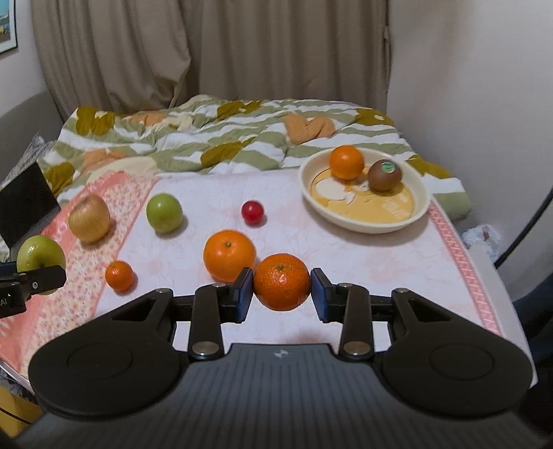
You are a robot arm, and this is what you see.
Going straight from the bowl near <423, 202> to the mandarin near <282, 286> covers 30.0cm.
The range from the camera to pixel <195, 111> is 118.9cm.
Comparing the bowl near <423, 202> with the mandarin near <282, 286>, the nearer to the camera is the mandarin.
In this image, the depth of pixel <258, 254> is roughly 30.9cm.
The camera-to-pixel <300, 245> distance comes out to 31.8cm.
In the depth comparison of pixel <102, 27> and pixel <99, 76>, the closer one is pixel <102, 27>.
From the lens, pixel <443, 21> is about 64.0cm away.
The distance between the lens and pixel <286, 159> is 85.7cm.
